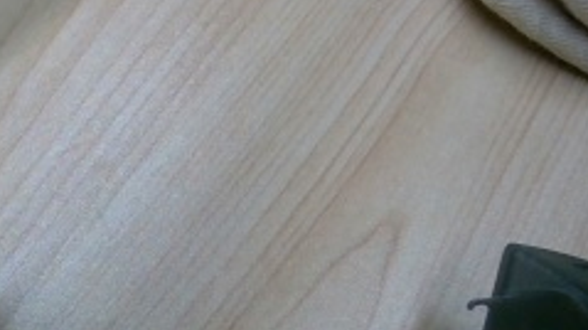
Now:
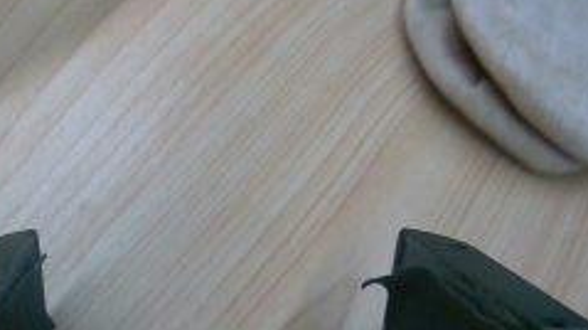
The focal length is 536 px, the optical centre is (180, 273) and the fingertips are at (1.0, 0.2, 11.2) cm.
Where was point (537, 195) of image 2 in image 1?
out of view
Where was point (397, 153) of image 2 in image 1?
[439, 76]
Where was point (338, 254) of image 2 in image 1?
[378, 192]
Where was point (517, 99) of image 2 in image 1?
[574, 3]
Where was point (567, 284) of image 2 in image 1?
out of view
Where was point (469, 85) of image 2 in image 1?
out of view
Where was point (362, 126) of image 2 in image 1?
[398, 50]
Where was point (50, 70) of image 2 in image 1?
[53, 25]
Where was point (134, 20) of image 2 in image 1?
out of view
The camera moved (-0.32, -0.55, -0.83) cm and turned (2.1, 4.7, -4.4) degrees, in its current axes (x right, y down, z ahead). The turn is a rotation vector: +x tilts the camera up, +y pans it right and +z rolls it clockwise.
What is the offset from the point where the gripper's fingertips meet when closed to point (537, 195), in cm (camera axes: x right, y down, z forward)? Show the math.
Match in image 1: out of view, so can't triangulate
Estimated depth ≈ 13.4 cm
Right of the camera = (x − centre x) × depth / focal length = (537 − 180) × 13.4 / 536 = 8.9 cm
Down from the camera = (y − centre y) × depth / focal length = (195 − 273) × 13.4 / 536 = -2.0 cm
Offset = (right, down, depth) − fingertips = (8.9, -2.0, 13.4) − (1.0, 0.2, 11.2) = (7.9, -2.2, 2.2) cm
Would the fingertips close on that exact spot? no
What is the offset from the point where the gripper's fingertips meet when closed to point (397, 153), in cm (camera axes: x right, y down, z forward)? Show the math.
Match in image 1: (439, 76)
Lens distortion: small
With the camera's turn undone = (439, 76) rotated by (-2.1, -4.7, 4.4) degrees = (397, 122)
Disparity in y = 122 − 153 = -31 px
Pixels from centre = 122 − 273 = -151 px
Depth = (focal length × move down − pixels from centre × move ahead) / disparity = (536 × (-0.55) − (-151) × (-0.83)) / (-31) = (-294.8 − 125.33) / (-31) = -420.13 / (-31) = 13.6 cm
Right of the camera = (x − centre x) × depth / focal length = (397 − 180) × 13.6 / 536 = 5.5 cm
Down from the camera = (y − centre y) × depth / focal length = (153 − 273) × 13.6 / 536 = -3.0 cm
Offset = (right, down, depth) − fingertips = (5.5, -3.0, 13.6) − (1.0, 0.2, 11.2) = (4.5, -3.2, 2.4) cm
Would the fingertips close on that exact spot? no
